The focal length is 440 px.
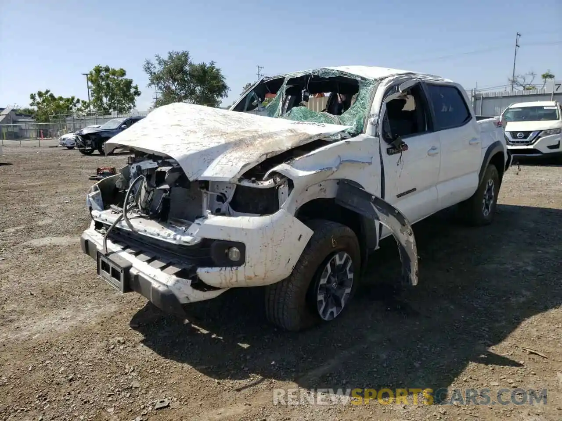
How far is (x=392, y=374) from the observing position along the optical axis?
284cm

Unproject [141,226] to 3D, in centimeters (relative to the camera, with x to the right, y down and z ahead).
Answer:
(-104, 12, 323)

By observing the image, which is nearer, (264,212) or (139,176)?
(264,212)

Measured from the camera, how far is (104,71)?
50156 millimetres

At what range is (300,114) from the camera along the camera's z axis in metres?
4.42

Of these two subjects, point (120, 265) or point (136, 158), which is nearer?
point (120, 265)

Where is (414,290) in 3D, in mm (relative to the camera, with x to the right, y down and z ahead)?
(1251, 750, 4090)

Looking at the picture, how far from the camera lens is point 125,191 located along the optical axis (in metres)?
4.02

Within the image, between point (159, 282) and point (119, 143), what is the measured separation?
1411 millimetres

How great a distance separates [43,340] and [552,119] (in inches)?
525

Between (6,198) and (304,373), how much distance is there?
26.2 feet

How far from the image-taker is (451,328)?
11.2 feet

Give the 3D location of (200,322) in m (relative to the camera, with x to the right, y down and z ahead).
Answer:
(-0.65, 0.90, 3.52)

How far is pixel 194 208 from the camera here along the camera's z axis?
3359mm

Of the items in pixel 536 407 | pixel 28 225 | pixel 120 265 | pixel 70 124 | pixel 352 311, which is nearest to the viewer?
pixel 536 407

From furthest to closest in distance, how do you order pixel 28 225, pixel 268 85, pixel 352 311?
pixel 28 225, pixel 268 85, pixel 352 311

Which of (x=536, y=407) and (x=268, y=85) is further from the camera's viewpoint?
(x=268, y=85)

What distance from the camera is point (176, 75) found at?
38531 millimetres

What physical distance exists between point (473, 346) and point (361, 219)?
4.07 ft

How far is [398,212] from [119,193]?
254 centimetres

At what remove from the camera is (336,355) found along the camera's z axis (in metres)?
3.04

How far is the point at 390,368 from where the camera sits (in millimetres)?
2895

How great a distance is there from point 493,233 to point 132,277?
4757 mm
